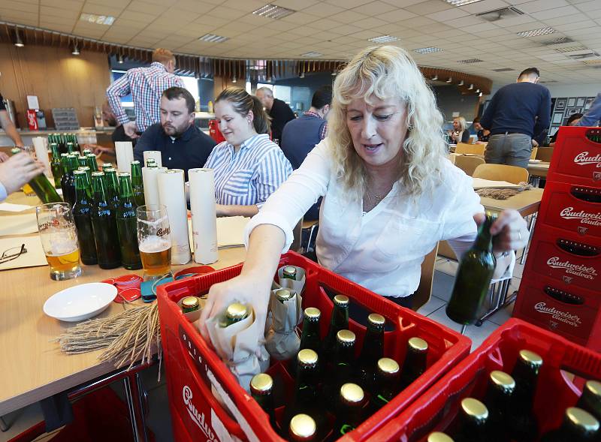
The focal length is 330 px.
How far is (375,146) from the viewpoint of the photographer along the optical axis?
3.45 ft

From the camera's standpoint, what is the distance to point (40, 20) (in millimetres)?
6094

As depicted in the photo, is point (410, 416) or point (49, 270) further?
point (49, 270)

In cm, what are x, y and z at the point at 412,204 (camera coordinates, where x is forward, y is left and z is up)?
(108, -36, 5)

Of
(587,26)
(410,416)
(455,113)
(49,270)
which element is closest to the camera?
(410,416)

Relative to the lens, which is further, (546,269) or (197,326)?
(546,269)

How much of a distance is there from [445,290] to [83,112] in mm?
8940

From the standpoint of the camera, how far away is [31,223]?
4.66 feet

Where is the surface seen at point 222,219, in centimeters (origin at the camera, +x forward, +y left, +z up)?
(151, 35, 1)

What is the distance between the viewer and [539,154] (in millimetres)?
5457

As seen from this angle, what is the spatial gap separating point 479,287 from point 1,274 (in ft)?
4.38

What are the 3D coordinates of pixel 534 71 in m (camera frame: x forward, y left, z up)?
(3.73, -2.62, 1.67)

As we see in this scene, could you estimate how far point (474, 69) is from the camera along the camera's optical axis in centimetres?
1084

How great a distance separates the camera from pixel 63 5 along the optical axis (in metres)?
5.28

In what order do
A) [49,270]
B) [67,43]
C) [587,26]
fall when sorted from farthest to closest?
[67,43]
[587,26]
[49,270]

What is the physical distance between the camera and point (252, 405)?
41cm

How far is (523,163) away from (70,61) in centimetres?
927

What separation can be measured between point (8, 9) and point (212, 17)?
10.8 ft

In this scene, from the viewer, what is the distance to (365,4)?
518cm

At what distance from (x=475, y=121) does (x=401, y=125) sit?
9.93 meters

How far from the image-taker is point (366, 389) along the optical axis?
60 centimetres

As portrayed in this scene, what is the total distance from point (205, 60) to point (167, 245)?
10.5 metres
